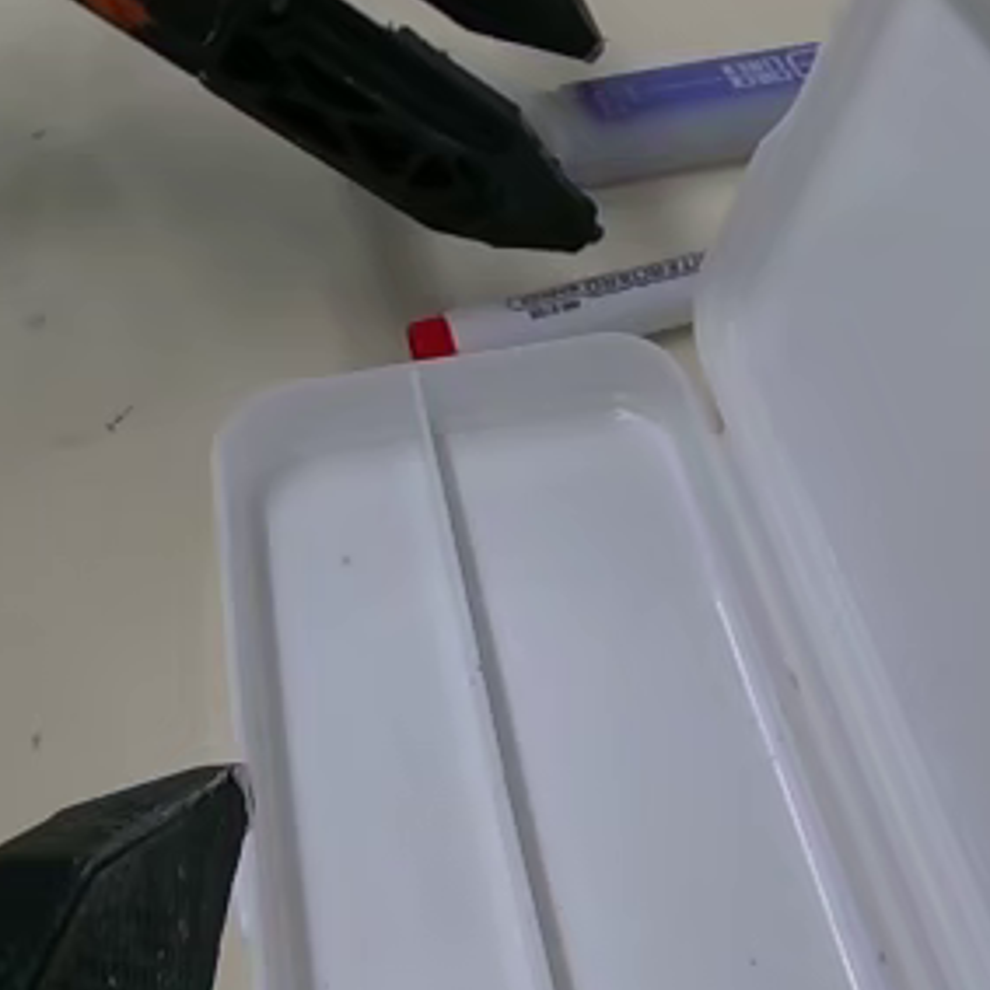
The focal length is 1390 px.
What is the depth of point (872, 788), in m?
0.21
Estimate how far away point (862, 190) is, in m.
0.22
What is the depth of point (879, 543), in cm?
21.2
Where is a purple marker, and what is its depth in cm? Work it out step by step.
Position in the image: (641, 124)
Edges: (671, 69), (687, 169)
Size in the image = √((687 - 671)² + (169 - 69)²) = 101 px
Actual size ≈ 2.2 cm
Distance = focal length · actual size / size in the image = 1390 · 2.2 / 101 = 30.3 cm
